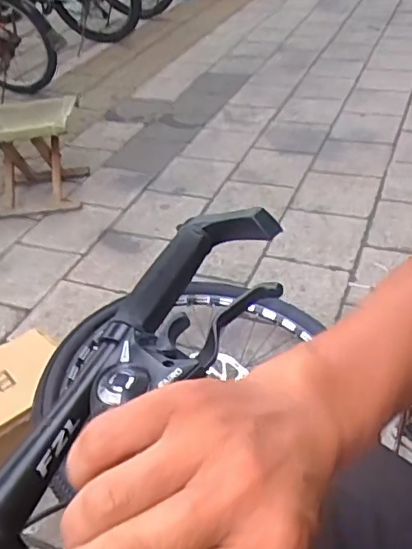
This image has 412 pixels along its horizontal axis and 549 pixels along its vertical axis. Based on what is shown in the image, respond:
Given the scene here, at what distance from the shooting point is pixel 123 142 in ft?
6.567

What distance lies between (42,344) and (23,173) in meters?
0.795

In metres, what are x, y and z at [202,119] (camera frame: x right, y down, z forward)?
(-0.012, -0.584, 2.080)

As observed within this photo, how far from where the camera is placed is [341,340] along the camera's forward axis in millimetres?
307

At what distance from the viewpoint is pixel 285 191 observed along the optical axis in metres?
1.640

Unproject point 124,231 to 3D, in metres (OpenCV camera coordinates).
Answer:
(-0.242, -0.127, 1.650)

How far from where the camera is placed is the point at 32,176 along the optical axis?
1.811m

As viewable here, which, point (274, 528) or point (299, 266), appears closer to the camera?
point (274, 528)

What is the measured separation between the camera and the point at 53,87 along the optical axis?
8.390ft

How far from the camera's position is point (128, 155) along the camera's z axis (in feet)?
6.577

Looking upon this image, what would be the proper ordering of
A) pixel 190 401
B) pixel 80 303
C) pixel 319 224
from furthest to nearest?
1. pixel 319 224
2. pixel 80 303
3. pixel 190 401

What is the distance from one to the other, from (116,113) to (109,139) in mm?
194

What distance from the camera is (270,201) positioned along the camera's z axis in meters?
1.632

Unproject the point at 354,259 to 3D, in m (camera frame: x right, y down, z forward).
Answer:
(0.399, -0.041, 1.492)

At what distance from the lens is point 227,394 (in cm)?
25.4

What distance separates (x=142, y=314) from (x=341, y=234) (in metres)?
1.265

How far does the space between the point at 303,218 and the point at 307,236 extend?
7.1 centimetres

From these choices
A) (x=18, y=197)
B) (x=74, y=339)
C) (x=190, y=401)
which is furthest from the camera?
(x=18, y=197)

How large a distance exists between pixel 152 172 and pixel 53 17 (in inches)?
45.50

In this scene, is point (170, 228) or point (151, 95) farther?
point (151, 95)

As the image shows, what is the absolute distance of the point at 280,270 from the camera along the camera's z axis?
1.467 meters

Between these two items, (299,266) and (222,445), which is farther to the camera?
(299,266)

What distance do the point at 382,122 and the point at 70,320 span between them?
143.8cm
